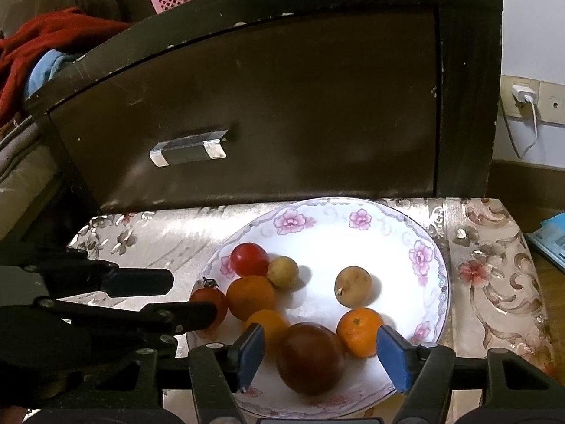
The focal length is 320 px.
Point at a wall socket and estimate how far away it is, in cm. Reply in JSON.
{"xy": [533, 99], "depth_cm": 45.7}
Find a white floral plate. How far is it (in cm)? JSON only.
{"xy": [424, 251], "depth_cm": 21.5}
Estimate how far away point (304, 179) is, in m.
0.29
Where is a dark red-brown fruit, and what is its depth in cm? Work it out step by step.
Position in the image: (309, 357)
Endpoints: (279, 344), (342, 375)
Apparent size = sqrt((342 - 279)^2 + (375 - 344)^2) = 70 px
Physical size: about 3.9 cm
Depth = focal length * physical size / apparent size = 320 * 3.9 / 70 = 17.8 cm
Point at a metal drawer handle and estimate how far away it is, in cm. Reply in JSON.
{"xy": [188, 147], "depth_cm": 26.9}
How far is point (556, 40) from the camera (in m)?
0.39
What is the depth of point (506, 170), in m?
0.62
